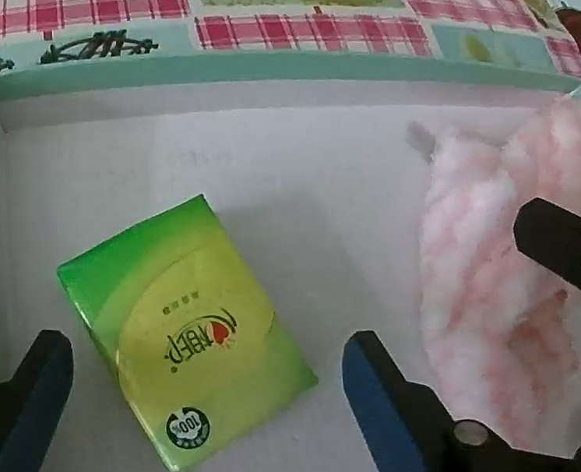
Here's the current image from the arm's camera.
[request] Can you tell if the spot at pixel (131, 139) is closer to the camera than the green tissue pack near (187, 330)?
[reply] No
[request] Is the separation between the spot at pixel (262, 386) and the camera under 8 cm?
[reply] No
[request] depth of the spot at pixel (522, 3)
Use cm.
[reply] 29.0 cm from the camera.
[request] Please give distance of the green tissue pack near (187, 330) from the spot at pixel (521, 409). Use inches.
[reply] ~4.8 in
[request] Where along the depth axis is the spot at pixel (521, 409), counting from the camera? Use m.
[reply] It's 0.151 m away.
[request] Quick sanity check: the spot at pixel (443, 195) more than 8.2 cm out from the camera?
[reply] Yes
